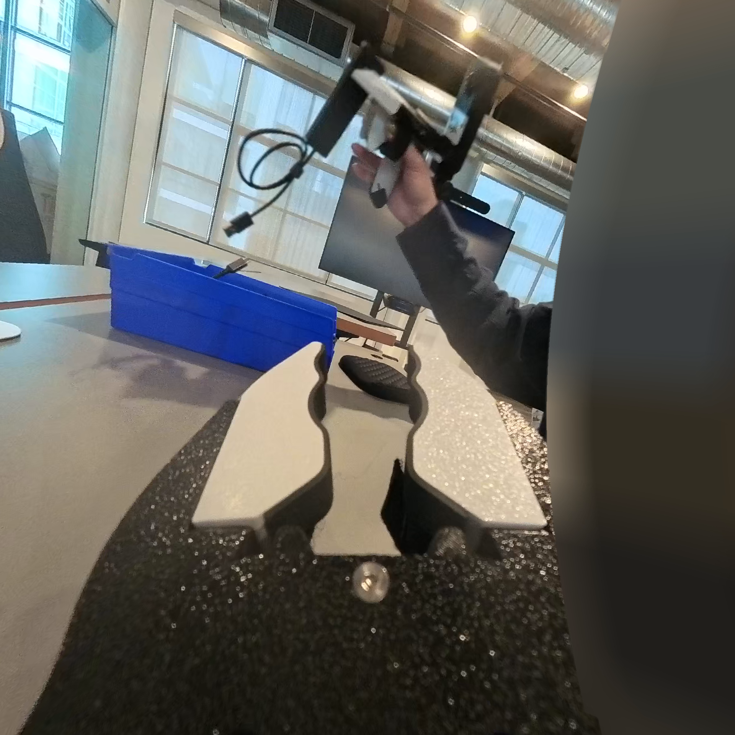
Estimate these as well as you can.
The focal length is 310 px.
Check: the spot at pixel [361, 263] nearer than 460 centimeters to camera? Yes
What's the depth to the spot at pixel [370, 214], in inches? 107.8 inches or so.
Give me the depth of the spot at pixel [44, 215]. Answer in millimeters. Depth: 3069 millimeters.
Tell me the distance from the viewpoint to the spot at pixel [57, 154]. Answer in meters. The camera is 3.079 meters from the spot at pixel [57, 154].
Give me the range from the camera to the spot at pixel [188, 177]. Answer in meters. Estimated at 3.658 meters.
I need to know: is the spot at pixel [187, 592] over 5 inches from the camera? No
